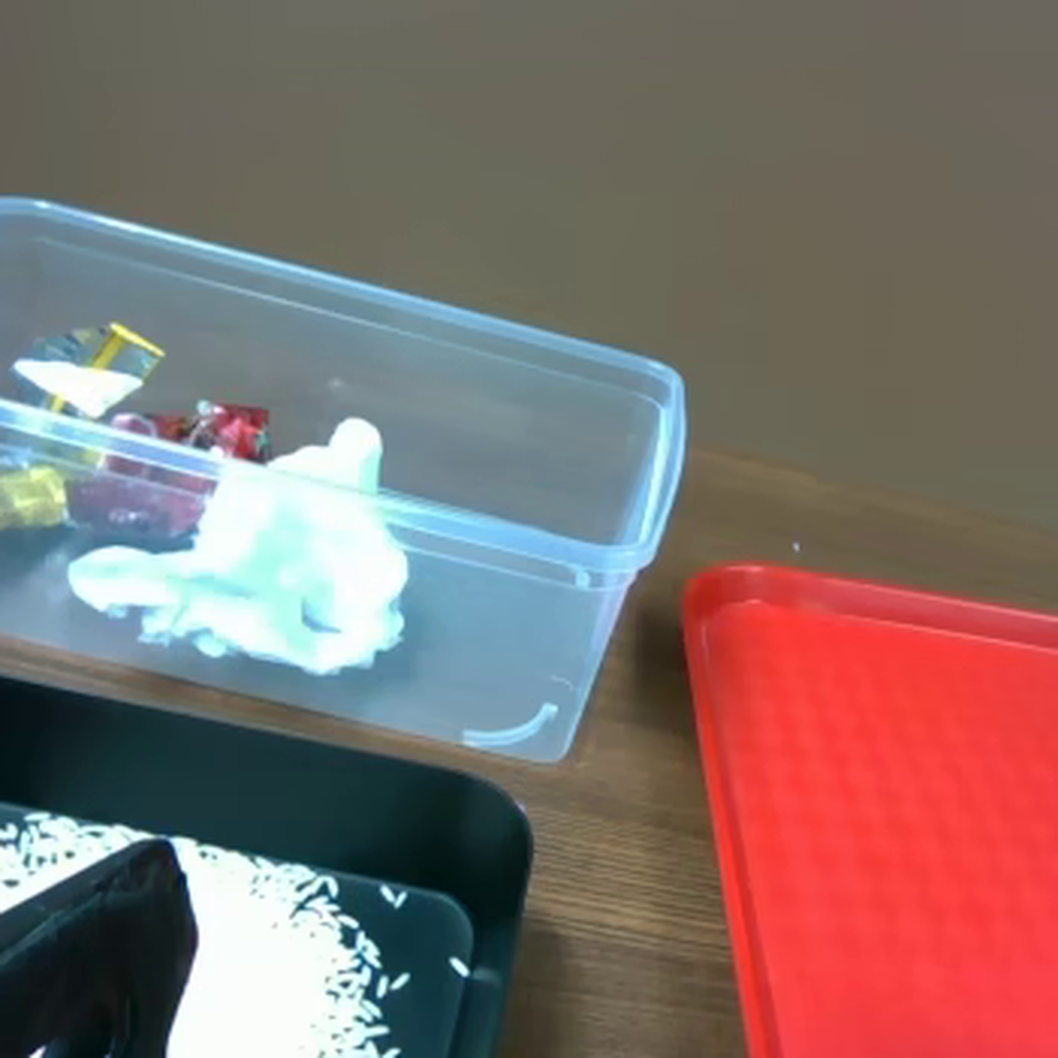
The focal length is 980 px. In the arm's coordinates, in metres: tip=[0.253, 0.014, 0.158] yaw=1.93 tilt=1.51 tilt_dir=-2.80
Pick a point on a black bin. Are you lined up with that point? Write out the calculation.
Black bin: pixel (435, 815)
Spot straight below the gripper: below the image
Error right in the image ≈ -0.033 m
Error up in the image ≈ 0.137 m
Image right, in the arm's axes = (cos(yaw), sin(yaw)) = (cos(1.93), sin(1.93)) = (-0.352, 0.936)
Image up, in the arm's axes = (-sin(yaw), cos(yaw)) = (-0.936, -0.352)
Move = error right × image right + error up × image up = -0.033 × (-0.352, 0.936) + 0.137 × (-0.936, -0.352) = (-0.117, -0.079) m
New position = tip + move = (0.253, 0.014) + (-0.117, -0.079) = (0.136, -0.065) m
Length of the move = √((-0.117)² + (-0.079)²) = 0.141 m
Lined up (within 0.02 m)? 0.141 ≥ 0.02, so no
